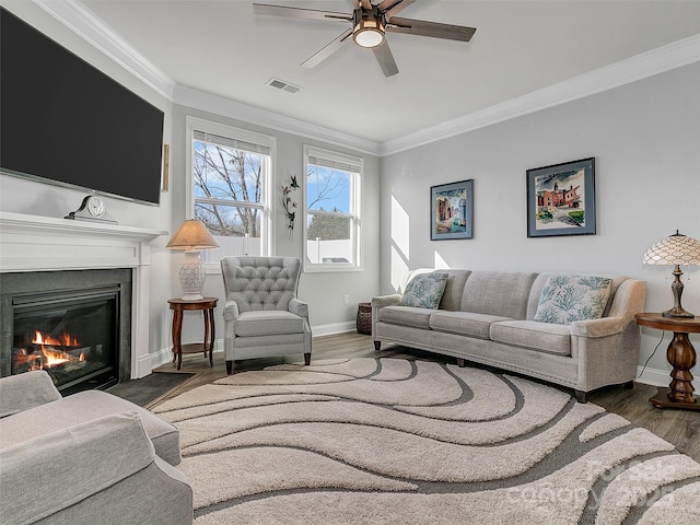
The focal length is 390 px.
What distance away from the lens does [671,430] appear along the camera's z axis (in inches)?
89.4

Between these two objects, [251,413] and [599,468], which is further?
[251,413]

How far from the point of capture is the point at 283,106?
14.1 feet

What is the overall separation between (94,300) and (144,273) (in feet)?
1.60

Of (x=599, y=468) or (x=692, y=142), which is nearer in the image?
(x=599, y=468)

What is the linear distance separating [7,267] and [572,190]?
4310mm

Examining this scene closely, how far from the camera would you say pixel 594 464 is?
1.84 metres

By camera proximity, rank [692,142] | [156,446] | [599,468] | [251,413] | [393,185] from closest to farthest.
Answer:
[156,446]
[599,468]
[251,413]
[692,142]
[393,185]

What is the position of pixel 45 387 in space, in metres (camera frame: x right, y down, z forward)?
(-1.16, 0.48, 1.49)

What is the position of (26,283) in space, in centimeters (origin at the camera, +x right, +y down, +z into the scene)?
(-191, 13, 231)

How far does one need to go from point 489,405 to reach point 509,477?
2.96 ft

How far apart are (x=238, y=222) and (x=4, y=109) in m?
2.41

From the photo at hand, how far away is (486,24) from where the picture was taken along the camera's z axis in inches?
109

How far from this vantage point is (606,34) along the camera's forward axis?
9.46 ft

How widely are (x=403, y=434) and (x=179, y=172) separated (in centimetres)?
323

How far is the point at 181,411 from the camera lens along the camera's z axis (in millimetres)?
2455

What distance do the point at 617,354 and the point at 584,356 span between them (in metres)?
0.40

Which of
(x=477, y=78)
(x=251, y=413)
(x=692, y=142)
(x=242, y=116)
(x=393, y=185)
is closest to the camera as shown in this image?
(x=251, y=413)

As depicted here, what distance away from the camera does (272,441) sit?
204cm

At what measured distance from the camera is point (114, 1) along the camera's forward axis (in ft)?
8.39

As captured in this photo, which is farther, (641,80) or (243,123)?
(243,123)

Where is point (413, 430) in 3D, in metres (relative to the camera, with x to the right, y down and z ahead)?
(0.36, 0.94, 2.19)

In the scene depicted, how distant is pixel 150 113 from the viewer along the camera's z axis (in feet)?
10.9
